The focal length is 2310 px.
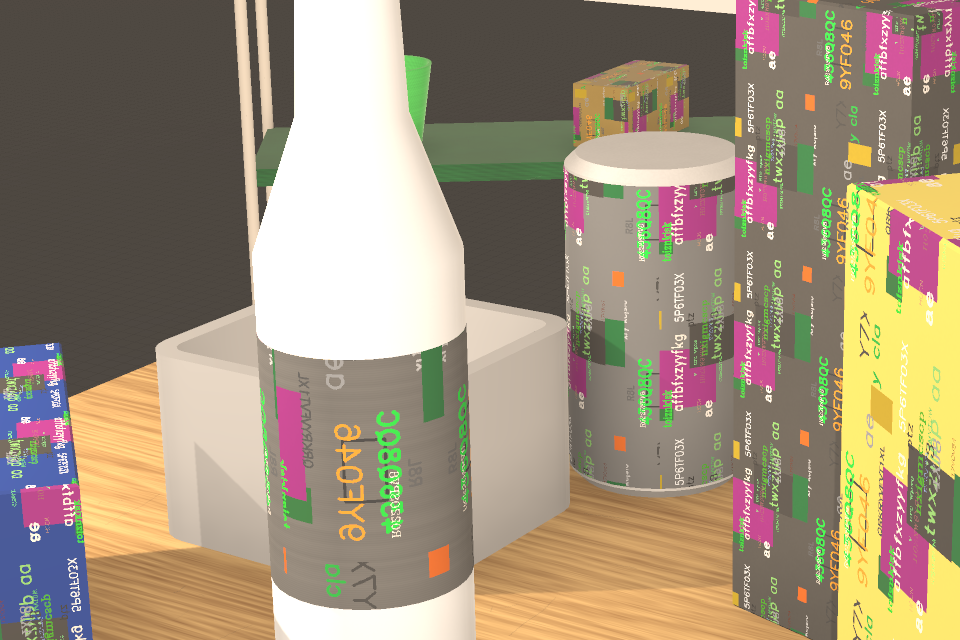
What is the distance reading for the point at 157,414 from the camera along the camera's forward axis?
93.5cm

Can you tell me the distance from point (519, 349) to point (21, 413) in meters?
0.174

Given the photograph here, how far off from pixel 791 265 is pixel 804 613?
4.40 inches

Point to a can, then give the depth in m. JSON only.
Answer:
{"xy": [651, 311], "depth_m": 0.810}

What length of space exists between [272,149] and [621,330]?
1614 mm

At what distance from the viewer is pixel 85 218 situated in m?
3.968

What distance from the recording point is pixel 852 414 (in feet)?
1.677

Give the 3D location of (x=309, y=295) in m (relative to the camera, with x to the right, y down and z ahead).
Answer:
(-0.047, -0.007, 0.631)

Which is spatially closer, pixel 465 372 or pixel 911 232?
pixel 911 232

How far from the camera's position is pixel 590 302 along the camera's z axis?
82.1 centimetres

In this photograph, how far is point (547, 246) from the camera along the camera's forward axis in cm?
372.2

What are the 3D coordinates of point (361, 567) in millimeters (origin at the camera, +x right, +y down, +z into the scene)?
(-33, 70, 653)

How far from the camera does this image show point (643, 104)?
2349 millimetres

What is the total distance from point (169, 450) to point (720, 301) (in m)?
0.200

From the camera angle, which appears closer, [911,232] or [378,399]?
[911,232]

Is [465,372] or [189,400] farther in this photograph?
[189,400]

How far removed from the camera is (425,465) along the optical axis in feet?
2.132

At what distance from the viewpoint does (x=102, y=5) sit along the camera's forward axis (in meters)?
5.990
